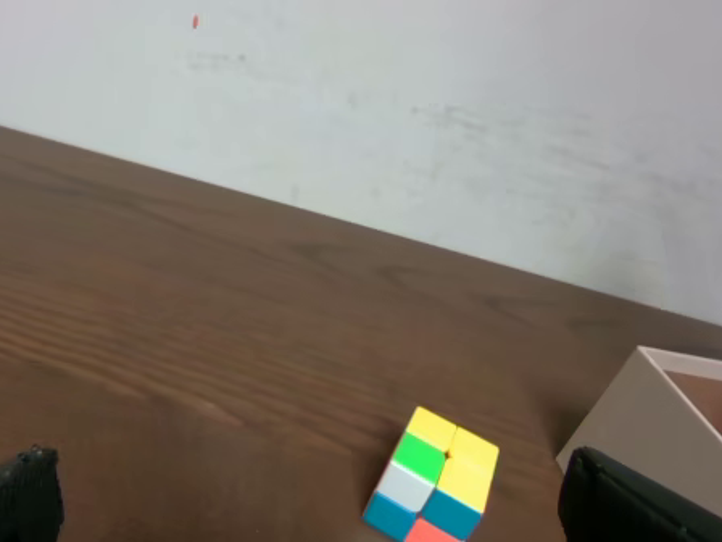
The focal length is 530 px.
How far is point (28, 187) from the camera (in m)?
0.511
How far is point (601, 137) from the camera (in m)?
0.537
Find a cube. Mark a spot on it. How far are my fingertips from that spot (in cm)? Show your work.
Where the fingertips would meet: pixel (298, 477), depth: about 9.5 cm
Cube: pixel (426, 505), depth: about 26.0 cm
Ahead = object depth - fingertip depth = 26.0 - 9.5 = 16.5 cm
Right of the fingertips: about 6.2 cm
Down from the fingertips: about 7.3 cm
Total distance = sqrt(ahead^2 + right^2 + down^2) = sqrt(16.5^2 + 6.2^2 + 7.3^2) = 19.1 cm
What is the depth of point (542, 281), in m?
0.617
